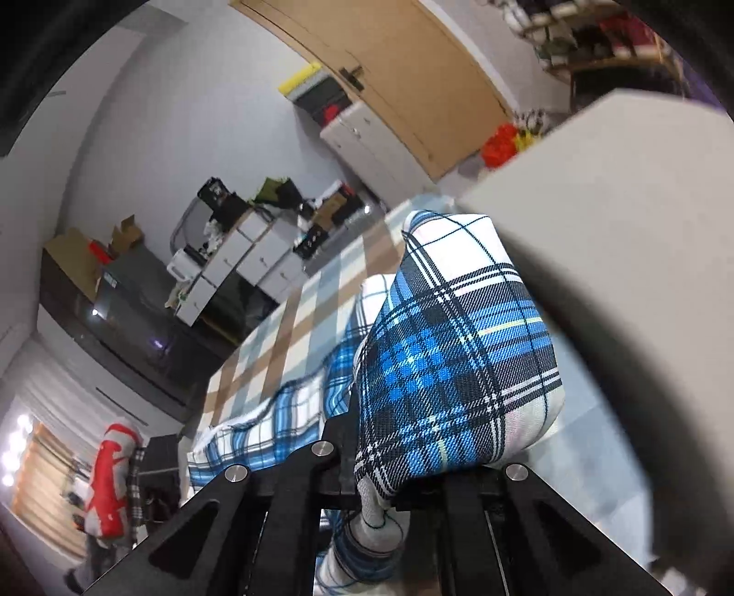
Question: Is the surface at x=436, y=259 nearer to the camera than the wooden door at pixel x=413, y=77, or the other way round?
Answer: Pretty sure it's the surface at x=436, y=259.

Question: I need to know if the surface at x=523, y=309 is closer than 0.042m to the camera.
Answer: No.

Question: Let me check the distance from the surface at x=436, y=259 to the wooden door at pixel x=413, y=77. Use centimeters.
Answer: Roughly 178.2cm in a straight line.

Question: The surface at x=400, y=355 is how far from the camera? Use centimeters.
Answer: 8.3cm or so.

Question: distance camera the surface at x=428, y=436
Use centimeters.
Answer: Somewhere near 6.9cm.

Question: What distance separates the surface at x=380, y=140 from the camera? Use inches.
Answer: Close to 44.4in.

